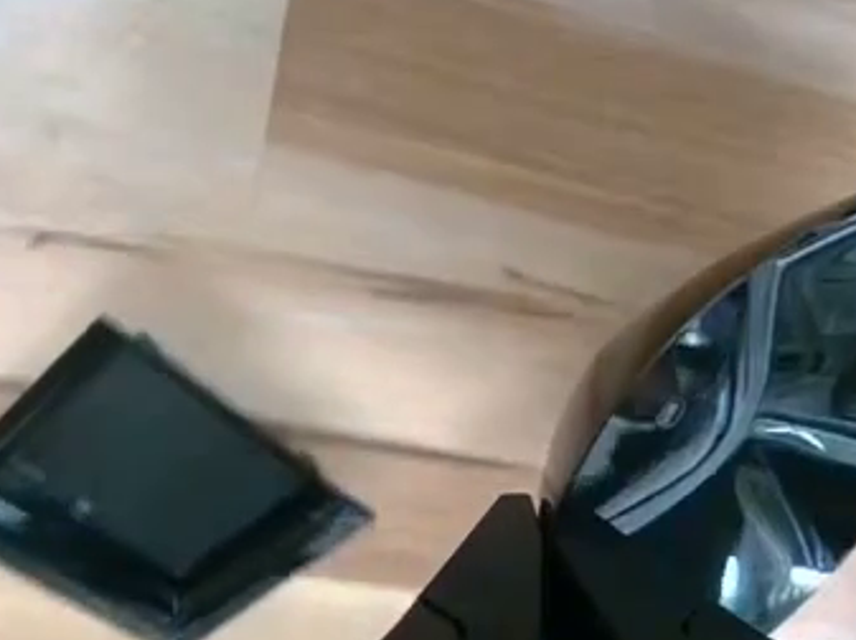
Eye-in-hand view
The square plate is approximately 2.5 inches in width.
